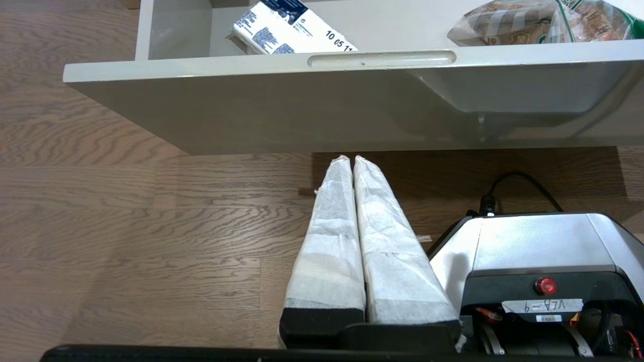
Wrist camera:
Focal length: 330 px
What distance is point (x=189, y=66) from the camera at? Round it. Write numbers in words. Eleven inches
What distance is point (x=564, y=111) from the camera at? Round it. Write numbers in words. Fourteen inches
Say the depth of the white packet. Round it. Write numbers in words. Nineteen inches
